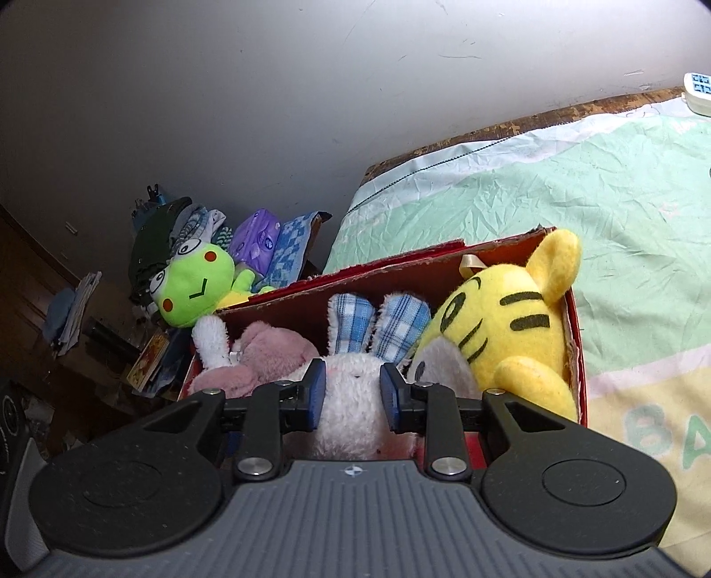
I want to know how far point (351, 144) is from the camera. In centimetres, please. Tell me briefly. Point (351, 144) lies at roughly 60.9 cm from the camera.
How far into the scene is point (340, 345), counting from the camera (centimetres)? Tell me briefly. Point (340, 345) lies at roughly 20.3 cm from the camera.
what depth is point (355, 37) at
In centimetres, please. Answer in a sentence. From where the picture was taken, point (355, 37) is about 42.6 cm away.
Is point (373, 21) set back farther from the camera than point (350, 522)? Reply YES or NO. YES.
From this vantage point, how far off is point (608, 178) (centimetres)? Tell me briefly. Measured from the camera, point (608, 178) is 28.5 cm away.
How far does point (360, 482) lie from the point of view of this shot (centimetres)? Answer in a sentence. The distance from the camera to point (360, 482) comes out to 5.4 cm.
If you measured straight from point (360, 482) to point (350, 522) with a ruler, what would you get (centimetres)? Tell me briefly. The distance from point (360, 482) to point (350, 522) is 1.0 cm.
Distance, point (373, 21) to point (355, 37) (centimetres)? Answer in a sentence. The real-world distance between point (373, 21) and point (355, 37) is approximately 4.3 cm.
